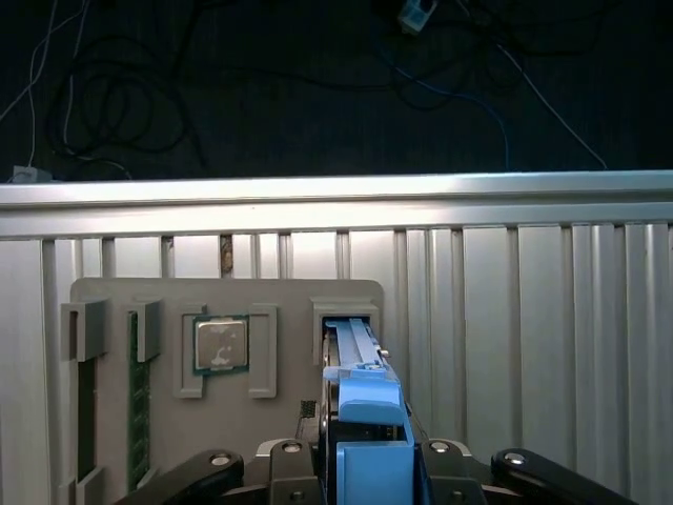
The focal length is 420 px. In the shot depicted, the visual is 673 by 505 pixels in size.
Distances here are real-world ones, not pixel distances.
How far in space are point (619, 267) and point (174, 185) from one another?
32.0 cm

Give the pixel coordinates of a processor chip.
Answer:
(221, 345)

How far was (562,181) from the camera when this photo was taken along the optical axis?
293 mm

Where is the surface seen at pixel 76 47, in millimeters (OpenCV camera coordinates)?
(-701, -566, 1107)

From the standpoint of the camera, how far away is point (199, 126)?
3.655ft

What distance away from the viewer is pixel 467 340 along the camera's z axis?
0.954 feet

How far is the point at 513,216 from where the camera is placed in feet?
0.96

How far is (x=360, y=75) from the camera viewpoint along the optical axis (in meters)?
1.13

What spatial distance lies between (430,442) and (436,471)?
0.054 ft

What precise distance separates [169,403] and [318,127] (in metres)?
0.97

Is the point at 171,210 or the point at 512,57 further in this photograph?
the point at 512,57

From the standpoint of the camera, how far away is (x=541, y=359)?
29.4 cm

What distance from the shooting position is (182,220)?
283 mm

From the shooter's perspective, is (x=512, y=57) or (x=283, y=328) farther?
(x=512, y=57)

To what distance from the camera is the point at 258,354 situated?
0.879 feet

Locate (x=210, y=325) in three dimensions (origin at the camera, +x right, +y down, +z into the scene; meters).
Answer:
(-0.080, 0.043, 0.265)

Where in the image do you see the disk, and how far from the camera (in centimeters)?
(361, 374), 13.4 centimeters

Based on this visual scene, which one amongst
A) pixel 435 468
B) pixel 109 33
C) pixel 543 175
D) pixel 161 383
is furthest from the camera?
pixel 109 33

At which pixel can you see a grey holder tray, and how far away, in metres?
(285, 299), 0.275 metres

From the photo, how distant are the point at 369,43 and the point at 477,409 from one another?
1.09 meters
